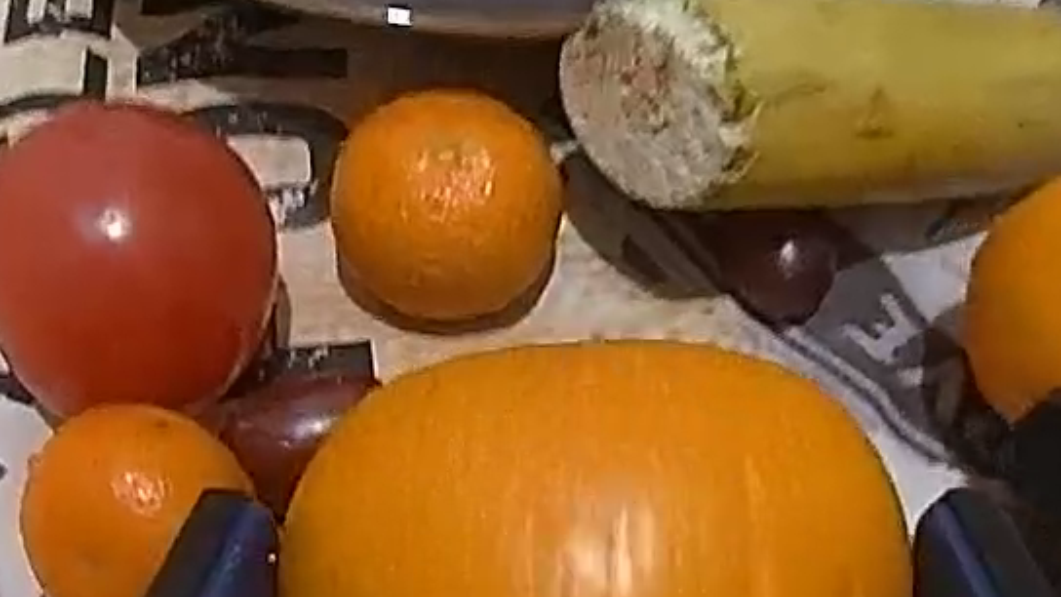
<question>Compared with the small orange citrus fruit at <443, 188>, which side edge of the frame is the red tomato at <117, 233> closer to, right or left?</question>
<answer>Left.</answer>
<question>If one arm comes in from the left edge of the photo and another from the right, which arm is nearer to the red tomato at <117, 233>, left or right?</question>
<answer>Left.</answer>
